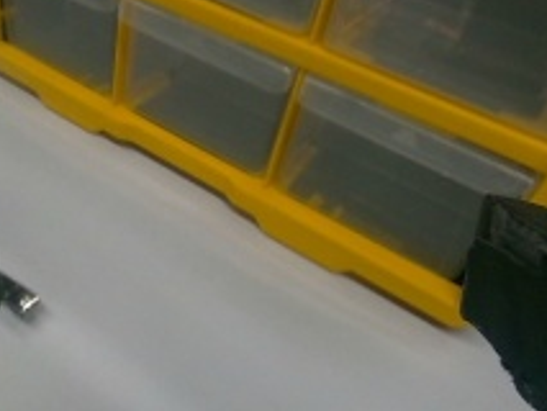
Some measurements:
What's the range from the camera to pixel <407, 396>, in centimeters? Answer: Somewhere near 29.3 centimeters.
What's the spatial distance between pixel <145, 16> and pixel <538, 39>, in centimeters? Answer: It comes to 19.8 centimeters.
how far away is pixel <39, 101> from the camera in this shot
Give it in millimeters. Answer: 395 millimeters or so.
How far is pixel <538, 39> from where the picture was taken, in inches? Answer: I'd estimate 9.6 inches.
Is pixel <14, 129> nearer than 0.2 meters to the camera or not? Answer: No.
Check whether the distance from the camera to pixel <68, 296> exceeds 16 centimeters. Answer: Yes.
